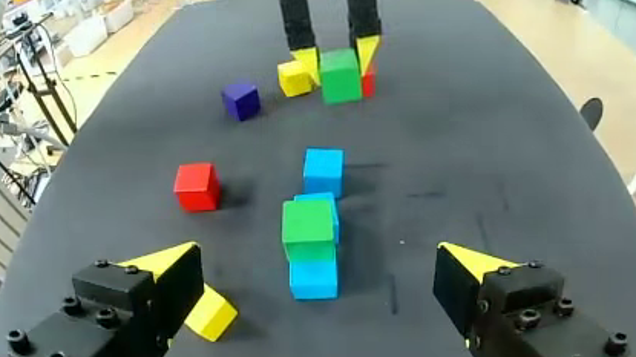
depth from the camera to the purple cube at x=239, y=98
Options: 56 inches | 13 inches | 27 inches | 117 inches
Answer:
13 inches
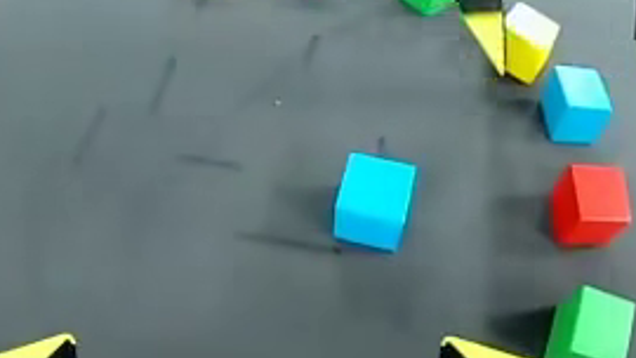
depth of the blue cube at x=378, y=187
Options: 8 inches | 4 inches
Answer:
8 inches
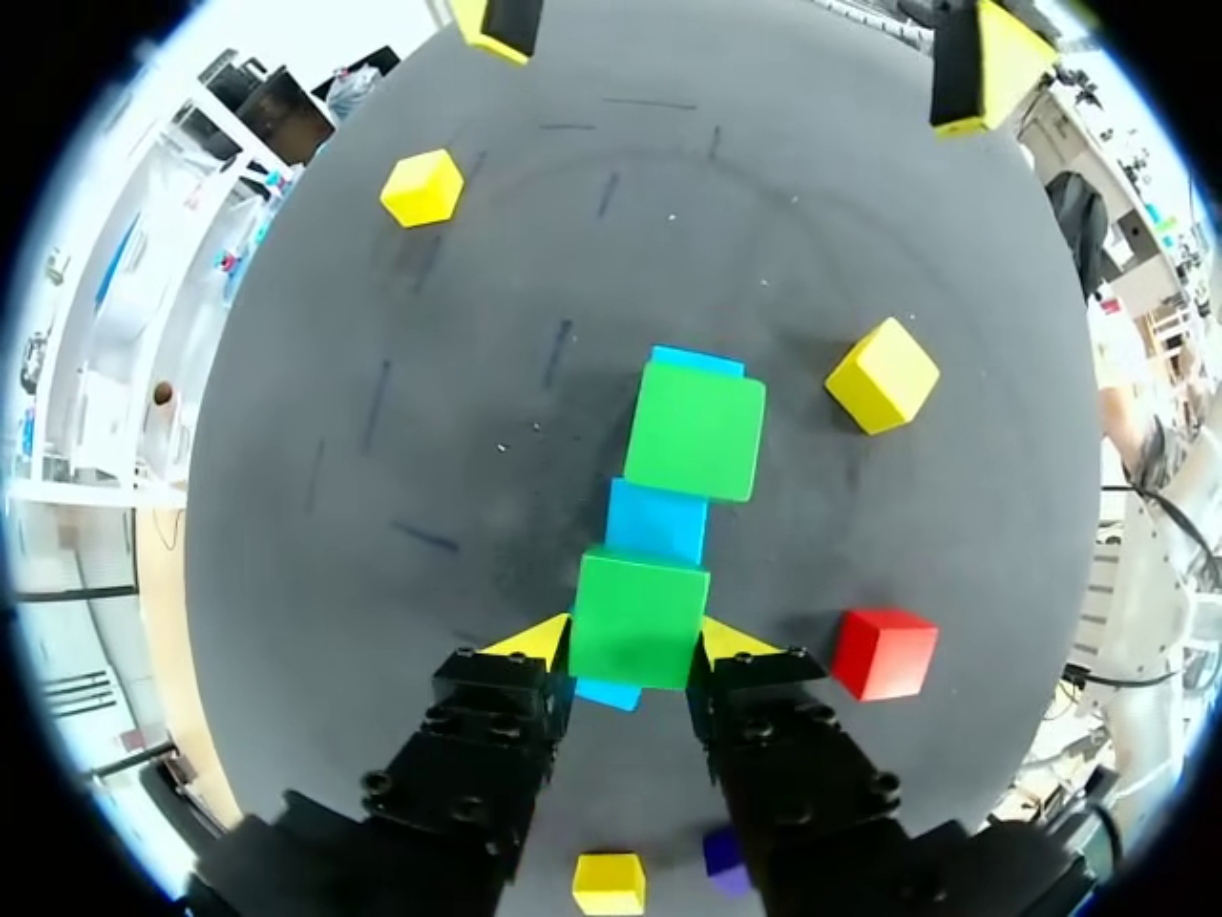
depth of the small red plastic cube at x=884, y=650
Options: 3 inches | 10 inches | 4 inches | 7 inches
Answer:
4 inches
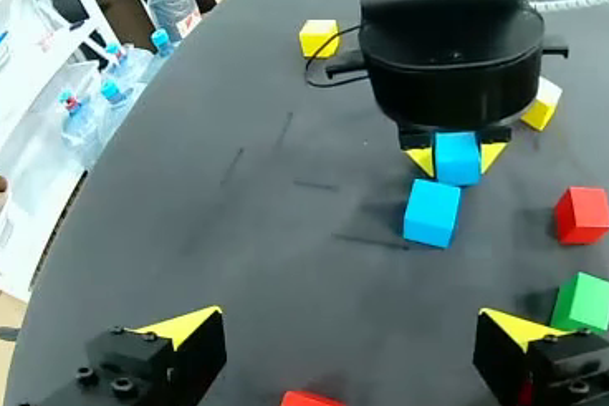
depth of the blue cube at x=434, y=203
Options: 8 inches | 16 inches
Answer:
8 inches
